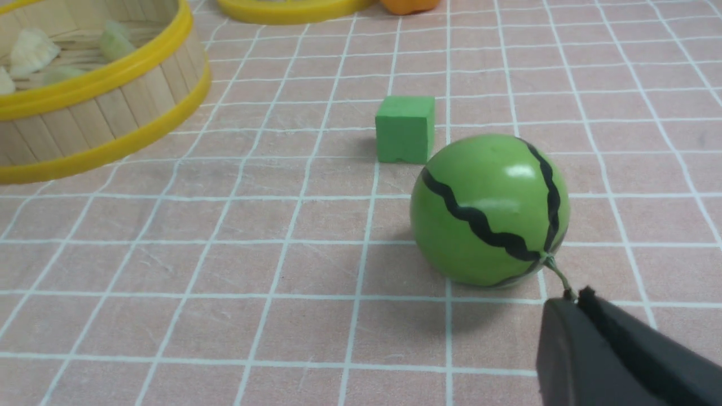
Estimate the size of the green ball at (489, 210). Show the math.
Actual size: about 7.5 cm
Edges: (410, 210), (569, 210)
Apparent size = 569 - 410 = 159 px
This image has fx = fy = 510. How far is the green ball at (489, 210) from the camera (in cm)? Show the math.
Distance = focal length * actual size / apparent size = 510 * 7.5 / 159 = 24.1 cm
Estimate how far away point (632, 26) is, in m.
0.474
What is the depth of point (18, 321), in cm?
29.2
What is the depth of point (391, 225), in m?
0.315
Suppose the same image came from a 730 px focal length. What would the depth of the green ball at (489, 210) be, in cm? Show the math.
Distance = focal length * actual size / apparent size = 730 * 7.5 / 159 = 34.4 cm
